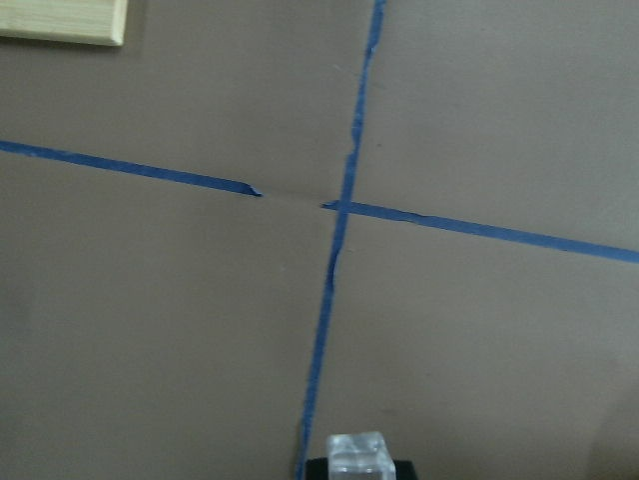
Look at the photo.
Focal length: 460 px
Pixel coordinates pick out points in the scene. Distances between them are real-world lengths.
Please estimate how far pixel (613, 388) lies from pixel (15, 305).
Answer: 0.543 metres.
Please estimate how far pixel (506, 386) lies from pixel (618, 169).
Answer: 0.205 metres.
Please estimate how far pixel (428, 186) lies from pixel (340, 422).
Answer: 0.222 metres.
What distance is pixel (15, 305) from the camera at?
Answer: 0.437 metres.
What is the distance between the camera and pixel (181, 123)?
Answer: 0.417 metres.
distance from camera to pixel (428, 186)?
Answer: 0.398 metres.
